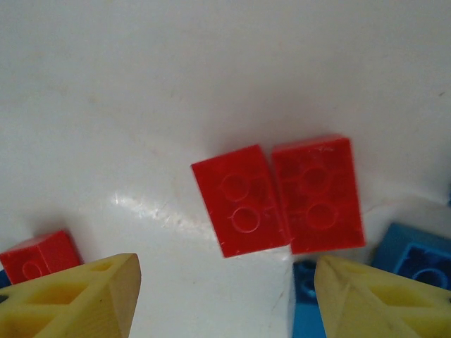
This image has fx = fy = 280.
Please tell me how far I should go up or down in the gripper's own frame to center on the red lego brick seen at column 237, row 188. Shift 0.4 in up to line up.
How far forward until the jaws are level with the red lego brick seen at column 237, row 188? About 1.5 in.
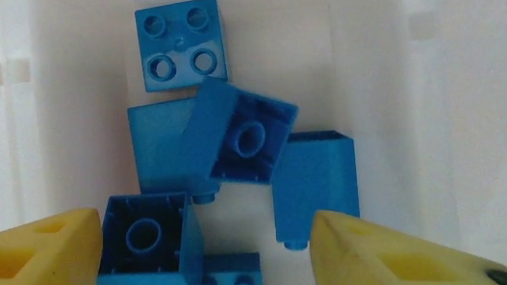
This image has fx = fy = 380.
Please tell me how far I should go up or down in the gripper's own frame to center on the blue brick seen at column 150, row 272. Shift 1.6 in down to line up.
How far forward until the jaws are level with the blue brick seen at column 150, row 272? About 0.7 in.
